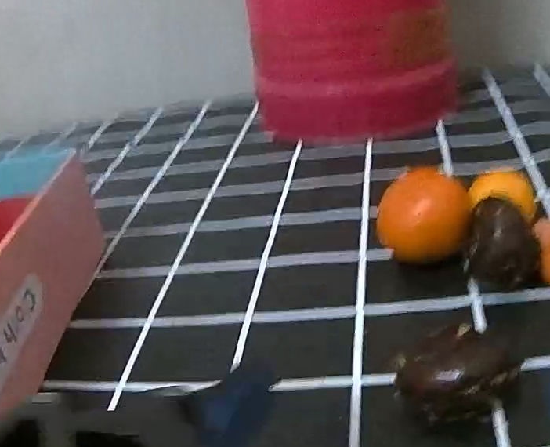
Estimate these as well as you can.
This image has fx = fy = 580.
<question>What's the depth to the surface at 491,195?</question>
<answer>22.8 centimeters.</answer>
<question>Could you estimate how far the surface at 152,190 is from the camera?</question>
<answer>36.0 centimeters.</answer>
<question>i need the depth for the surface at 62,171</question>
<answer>26.5 centimeters.</answer>
